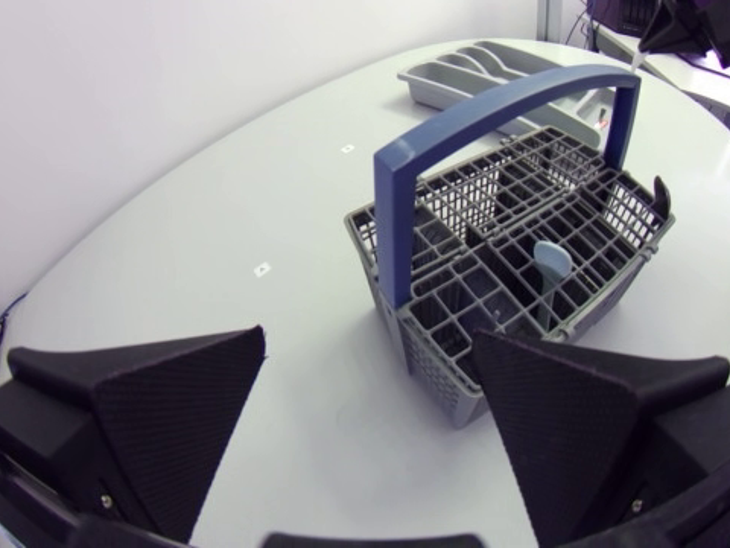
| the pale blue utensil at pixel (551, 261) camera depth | 17.1 centimetres |
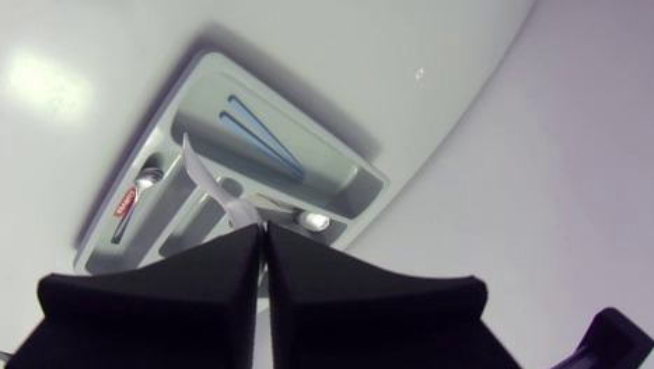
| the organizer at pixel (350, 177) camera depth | 51.4 centimetres |
